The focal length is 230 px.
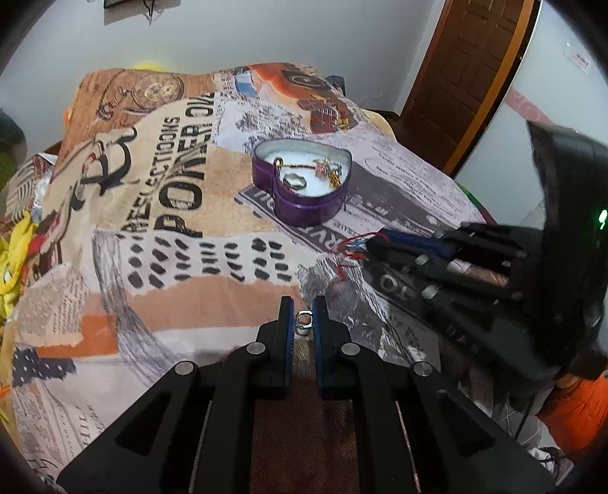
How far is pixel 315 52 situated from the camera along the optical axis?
3.759ft

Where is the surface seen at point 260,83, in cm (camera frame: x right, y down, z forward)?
(-11.9, -43.4, 51.4)

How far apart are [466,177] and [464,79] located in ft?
3.202

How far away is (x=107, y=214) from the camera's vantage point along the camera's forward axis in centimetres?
14.4

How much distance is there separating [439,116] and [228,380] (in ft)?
7.023

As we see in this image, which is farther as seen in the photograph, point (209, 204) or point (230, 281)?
point (209, 204)

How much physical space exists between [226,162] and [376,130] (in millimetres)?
318

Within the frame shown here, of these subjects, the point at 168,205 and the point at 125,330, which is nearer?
the point at 125,330

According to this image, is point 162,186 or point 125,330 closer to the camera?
point 125,330

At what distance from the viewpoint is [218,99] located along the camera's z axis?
292mm

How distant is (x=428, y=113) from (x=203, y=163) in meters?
2.091

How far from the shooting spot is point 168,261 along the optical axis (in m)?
0.138

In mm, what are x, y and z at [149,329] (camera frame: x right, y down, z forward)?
(-79, 43, 94)

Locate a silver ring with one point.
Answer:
(304,319)

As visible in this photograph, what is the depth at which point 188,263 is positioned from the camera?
0.478ft

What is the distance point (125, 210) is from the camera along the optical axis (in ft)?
0.508

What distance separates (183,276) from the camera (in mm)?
135

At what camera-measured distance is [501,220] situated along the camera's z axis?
86.4 centimetres
